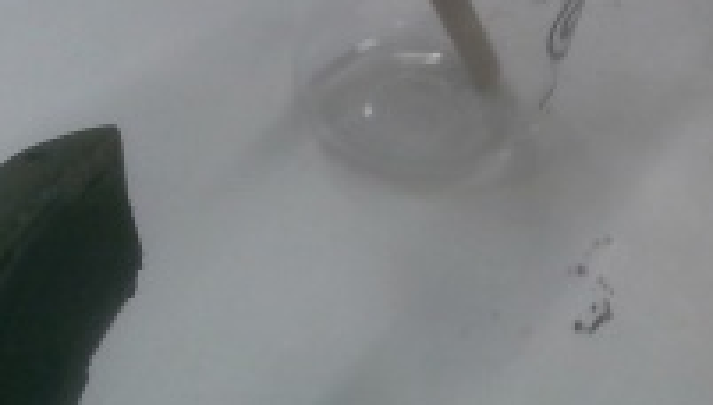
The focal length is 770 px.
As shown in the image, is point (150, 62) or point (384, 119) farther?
point (150, 62)

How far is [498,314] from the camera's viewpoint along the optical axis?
0.596 feet

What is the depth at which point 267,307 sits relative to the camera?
178 mm

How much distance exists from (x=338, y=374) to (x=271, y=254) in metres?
0.035

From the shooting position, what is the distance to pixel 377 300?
0.181 metres

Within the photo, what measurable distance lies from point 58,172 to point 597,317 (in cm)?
13.7

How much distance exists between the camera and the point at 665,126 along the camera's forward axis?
228 millimetres

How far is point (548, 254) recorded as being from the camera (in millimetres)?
194

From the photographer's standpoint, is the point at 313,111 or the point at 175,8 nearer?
the point at 313,111

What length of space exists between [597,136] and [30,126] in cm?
15.8

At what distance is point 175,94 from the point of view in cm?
21.9

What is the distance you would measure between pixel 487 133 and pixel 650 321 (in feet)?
0.204

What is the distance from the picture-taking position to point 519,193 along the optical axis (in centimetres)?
20.6

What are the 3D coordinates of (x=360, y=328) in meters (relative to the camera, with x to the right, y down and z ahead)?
(0.001, 0.028, 0.176)

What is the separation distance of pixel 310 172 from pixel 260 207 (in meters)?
0.017

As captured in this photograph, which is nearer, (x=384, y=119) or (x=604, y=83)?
(x=384, y=119)

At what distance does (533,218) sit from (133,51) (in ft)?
0.416

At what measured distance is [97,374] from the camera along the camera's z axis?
0.164 m

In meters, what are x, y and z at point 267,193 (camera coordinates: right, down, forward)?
(-0.022, -0.003, 0.199)

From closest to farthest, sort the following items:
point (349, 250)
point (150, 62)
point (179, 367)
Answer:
point (179, 367) → point (349, 250) → point (150, 62)

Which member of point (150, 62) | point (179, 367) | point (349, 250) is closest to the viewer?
point (179, 367)

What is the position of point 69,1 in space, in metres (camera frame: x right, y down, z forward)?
(-0.091, -0.064, 0.242)

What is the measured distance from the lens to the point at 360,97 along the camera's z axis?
0.193 m
